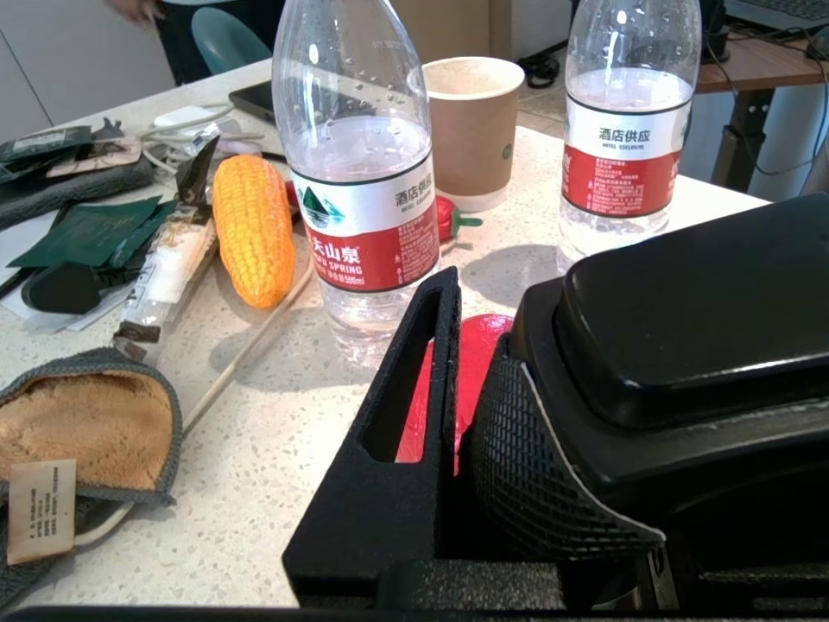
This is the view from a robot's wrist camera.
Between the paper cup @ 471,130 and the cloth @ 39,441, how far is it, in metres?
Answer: around 0.289 m
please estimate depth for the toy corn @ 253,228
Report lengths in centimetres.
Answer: around 34.2 cm
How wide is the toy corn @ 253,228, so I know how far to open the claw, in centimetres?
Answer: around 4.5 cm
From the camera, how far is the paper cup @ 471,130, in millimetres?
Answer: around 376 mm
